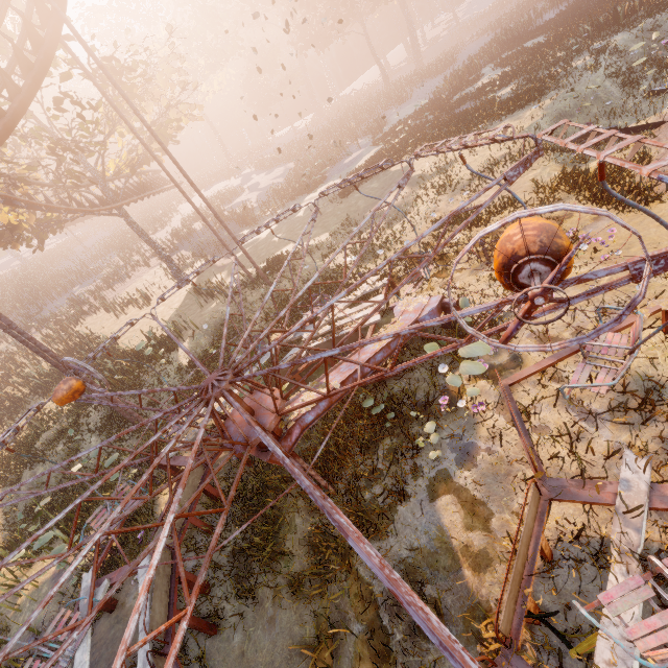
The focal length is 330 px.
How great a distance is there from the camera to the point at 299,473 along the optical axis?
2.43 meters

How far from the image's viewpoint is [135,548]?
325 inches

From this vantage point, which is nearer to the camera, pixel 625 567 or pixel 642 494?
pixel 625 567

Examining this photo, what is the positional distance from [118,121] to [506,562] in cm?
2600

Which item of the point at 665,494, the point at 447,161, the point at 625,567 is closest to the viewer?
the point at 625,567

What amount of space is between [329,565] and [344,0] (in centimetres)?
5606

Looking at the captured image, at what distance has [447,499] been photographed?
5273mm

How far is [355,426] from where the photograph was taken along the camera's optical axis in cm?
739

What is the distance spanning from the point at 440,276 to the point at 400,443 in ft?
18.8

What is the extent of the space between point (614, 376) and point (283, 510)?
6.14 m

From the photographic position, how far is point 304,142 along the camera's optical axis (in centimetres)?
4303

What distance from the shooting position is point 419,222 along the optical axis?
13281mm

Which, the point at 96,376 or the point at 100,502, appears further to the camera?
the point at 100,502

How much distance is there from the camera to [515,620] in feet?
11.1

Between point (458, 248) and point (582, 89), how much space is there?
9336 millimetres

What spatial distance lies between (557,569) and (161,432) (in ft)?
17.2

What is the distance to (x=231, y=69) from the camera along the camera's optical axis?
2650 inches

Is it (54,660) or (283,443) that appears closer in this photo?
(54,660)

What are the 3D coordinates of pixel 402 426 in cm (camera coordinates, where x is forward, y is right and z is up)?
(661, 135, -183)

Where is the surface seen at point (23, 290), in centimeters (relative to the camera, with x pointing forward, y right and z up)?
(4056, -3771, 526)

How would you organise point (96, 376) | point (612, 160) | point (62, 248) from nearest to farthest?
1. point (612, 160)
2. point (96, 376)
3. point (62, 248)

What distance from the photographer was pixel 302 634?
544 cm

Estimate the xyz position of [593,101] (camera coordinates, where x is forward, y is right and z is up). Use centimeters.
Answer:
(1292, 1003, 898)
